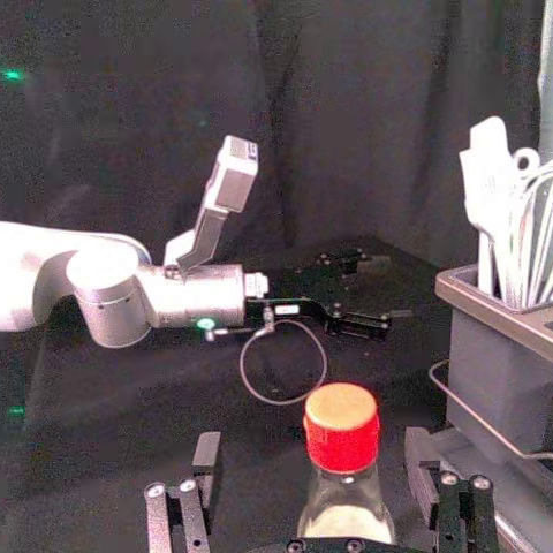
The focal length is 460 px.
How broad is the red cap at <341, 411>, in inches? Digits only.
1.2

